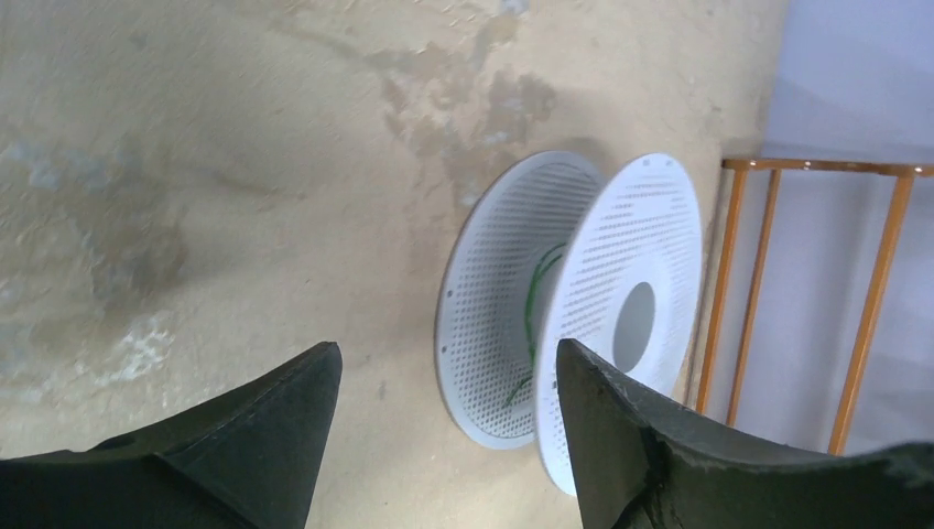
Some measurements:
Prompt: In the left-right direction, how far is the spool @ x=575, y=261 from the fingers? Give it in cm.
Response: right by 5.2

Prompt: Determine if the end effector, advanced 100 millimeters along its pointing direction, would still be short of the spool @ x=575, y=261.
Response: no

